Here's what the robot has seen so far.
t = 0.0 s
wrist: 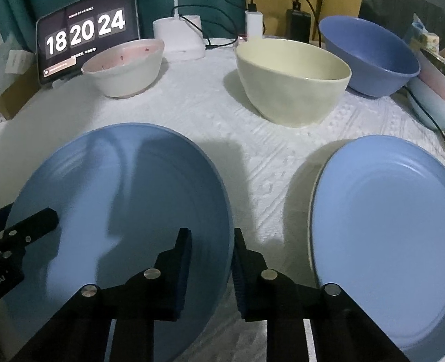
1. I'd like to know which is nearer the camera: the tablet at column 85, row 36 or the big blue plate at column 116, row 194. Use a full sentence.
Of the two, the tablet at column 85, row 36 and the big blue plate at column 116, row 194, the one nearest the camera is the big blue plate.
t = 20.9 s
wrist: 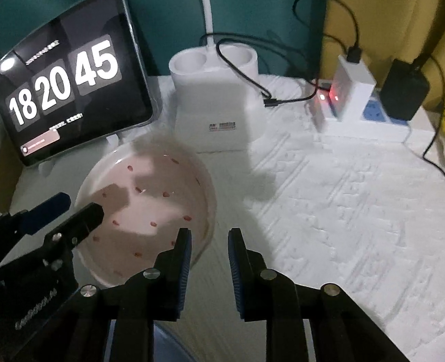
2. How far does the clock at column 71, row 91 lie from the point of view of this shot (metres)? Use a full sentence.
Relative to the camera, the clock at column 71, row 91 sits at a depth of 0.190 m.
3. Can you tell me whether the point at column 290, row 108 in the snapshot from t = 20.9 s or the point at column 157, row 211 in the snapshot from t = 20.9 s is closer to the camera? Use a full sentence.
Measured from the camera, the closer of the point at column 290, row 108 in the snapshot from t = 20.9 s and the point at column 157, row 211 in the snapshot from t = 20.9 s is the point at column 157, row 211 in the snapshot from t = 20.9 s.
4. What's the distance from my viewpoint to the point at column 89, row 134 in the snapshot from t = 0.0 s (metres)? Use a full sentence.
The camera is separated from the point at column 89, row 134 in the snapshot from t = 0.0 s by 0.161 m.
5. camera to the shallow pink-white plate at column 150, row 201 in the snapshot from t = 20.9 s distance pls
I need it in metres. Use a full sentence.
The distance from the camera to the shallow pink-white plate at column 150, row 201 in the snapshot from t = 20.9 s is 0.203 m.
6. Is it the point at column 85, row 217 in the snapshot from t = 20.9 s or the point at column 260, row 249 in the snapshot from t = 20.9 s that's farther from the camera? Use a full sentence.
Of the point at column 85, row 217 in the snapshot from t = 20.9 s and the point at column 260, row 249 in the snapshot from t = 20.9 s, the one farther from the camera is the point at column 260, row 249 in the snapshot from t = 20.9 s.
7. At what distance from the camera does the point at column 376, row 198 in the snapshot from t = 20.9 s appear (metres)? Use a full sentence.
The depth of the point at column 376, row 198 in the snapshot from t = 20.9 s is 0.178 m.
